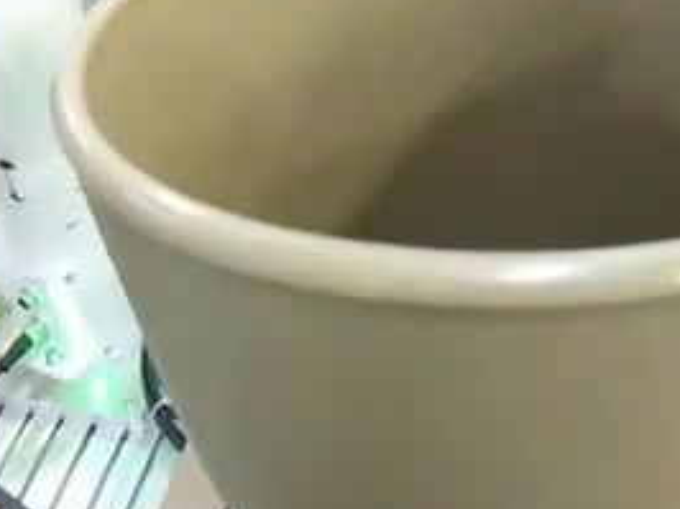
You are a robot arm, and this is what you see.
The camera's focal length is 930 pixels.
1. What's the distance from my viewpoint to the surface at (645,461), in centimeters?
6.2 cm
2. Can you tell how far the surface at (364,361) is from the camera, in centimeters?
5.9 cm
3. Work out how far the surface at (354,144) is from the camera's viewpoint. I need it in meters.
0.120 m
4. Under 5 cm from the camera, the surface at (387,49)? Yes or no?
No
